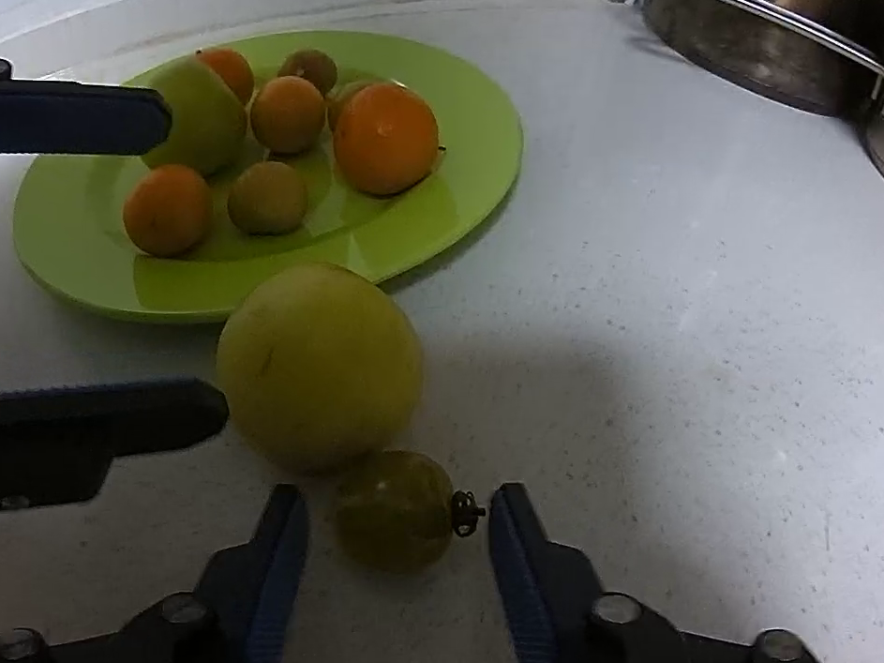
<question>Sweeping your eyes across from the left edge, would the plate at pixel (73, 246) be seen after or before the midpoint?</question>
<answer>before</answer>
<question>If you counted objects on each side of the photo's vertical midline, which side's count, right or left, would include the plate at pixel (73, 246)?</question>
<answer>left</answer>
